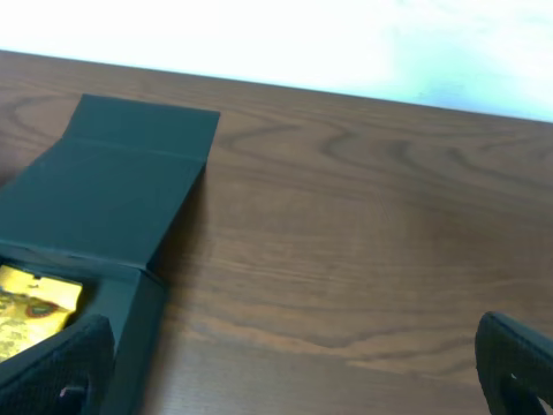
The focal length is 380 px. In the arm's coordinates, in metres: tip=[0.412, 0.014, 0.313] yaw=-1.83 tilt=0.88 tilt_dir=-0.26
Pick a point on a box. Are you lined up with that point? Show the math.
Box: at (74, 223)
Spot straight below the gripper: (290, 375)
Error right in the picture ≈ -0.223 m
Error up in the picture ≈ 0.138 m
Picture right, in the arm's axes = (cos(yaw), sin(yaw)) = (cos(-1.83), sin(-1.83)) = (-0.256, -0.967)
Picture up, in the arm's axes = (-sin(yaw), cos(yaw)) = (0.967, -0.256)
Move = error right × picture right + error up × picture up = -0.223 × (-0.256, -0.967) + 0.138 × (0.967, -0.256) = (0.191, 0.180) m
Goal = tip + move = (0.412, 0.014) + (0.191, 0.180) = (0.603, 0.194) m
Length of the move = √(0.191² + 0.180²) = 0.262 m
Lined up (within 0.02 m)? 0.262 ≥ 0.02, so no
